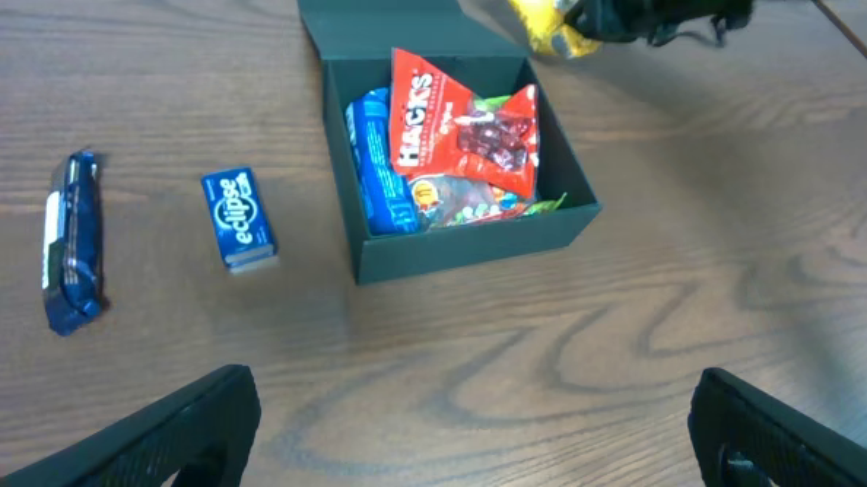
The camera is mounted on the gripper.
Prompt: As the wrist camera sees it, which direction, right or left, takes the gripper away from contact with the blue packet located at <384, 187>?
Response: right

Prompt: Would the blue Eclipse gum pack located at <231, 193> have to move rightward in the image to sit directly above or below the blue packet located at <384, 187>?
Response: yes

